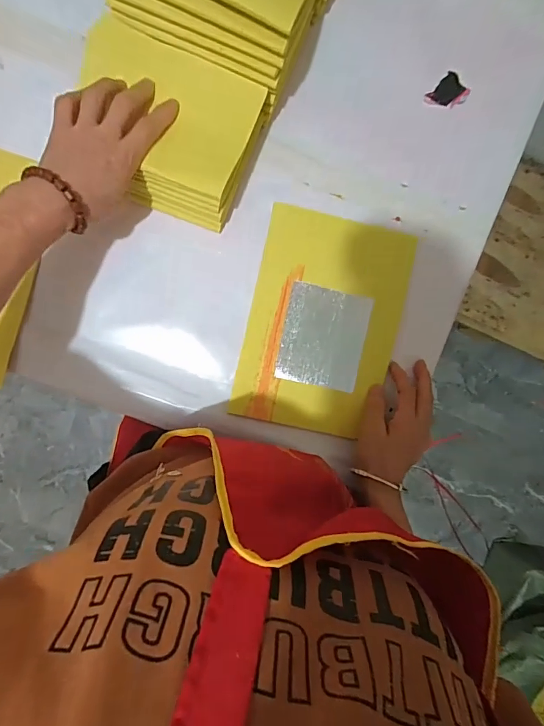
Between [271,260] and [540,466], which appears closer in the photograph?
[271,260]

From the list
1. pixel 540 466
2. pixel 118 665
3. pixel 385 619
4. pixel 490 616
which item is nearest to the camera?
pixel 118 665

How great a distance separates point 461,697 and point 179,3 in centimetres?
51.0

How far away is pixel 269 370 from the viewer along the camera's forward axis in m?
0.442

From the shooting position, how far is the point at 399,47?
450 mm

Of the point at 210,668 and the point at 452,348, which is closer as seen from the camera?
the point at 210,668

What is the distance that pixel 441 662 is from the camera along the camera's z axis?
0.196m

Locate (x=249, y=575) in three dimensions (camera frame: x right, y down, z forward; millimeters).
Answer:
(-11, 98, 193)

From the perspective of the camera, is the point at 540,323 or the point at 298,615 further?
the point at 540,323

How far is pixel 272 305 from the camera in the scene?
17.42 inches

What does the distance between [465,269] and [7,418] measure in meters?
1.362

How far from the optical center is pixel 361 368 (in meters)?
0.454

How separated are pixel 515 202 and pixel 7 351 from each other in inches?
55.62

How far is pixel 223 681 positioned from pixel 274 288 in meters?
0.350

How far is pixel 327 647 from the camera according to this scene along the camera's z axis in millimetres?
182

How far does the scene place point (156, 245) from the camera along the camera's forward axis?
440 mm

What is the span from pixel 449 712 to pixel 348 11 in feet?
1.917

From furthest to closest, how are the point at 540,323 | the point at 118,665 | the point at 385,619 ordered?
the point at 540,323, the point at 385,619, the point at 118,665

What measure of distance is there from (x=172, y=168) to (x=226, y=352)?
7.32 inches

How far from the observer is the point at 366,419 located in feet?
1.402

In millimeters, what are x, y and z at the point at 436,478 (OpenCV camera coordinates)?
(563, 394, 1431)

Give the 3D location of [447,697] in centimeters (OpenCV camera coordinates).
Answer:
(7.6, 14.5, 18.2)

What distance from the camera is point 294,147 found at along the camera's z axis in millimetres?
451
